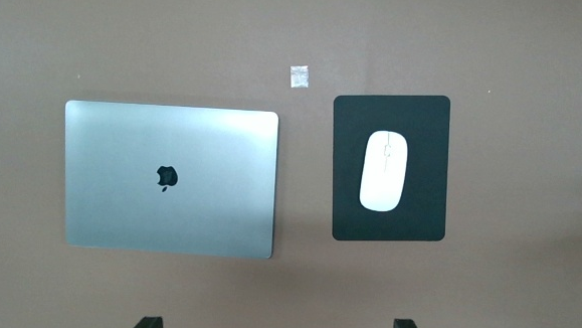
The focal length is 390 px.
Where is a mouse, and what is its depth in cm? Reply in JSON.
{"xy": [386, 150], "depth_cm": 55.1}
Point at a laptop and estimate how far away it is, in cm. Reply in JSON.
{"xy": [165, 178], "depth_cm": 55.5}
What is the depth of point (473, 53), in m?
0.535
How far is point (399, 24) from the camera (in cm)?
53.3
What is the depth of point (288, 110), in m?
0.549
